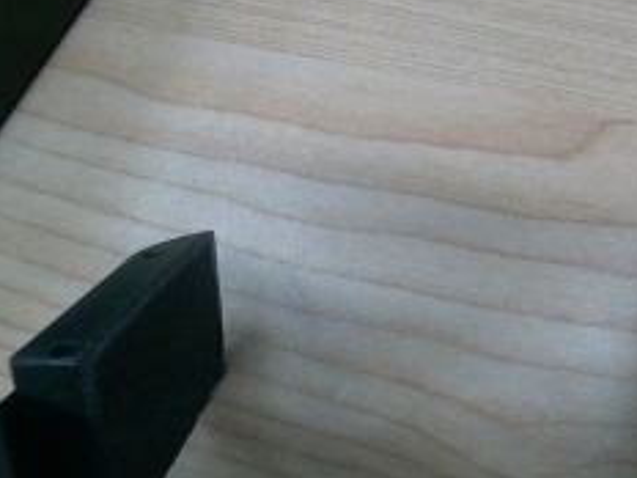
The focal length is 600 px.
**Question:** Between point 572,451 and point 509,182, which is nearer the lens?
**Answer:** Point 572,451.

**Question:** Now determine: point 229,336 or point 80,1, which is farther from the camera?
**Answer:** Point 80,1.

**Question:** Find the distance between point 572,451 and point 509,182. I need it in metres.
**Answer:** Approximately 0.050 meters.

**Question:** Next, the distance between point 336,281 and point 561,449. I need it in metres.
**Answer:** Approximately 0.047 meters.

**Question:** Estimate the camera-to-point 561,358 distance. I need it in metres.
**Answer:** Approximately 0.095 meters.

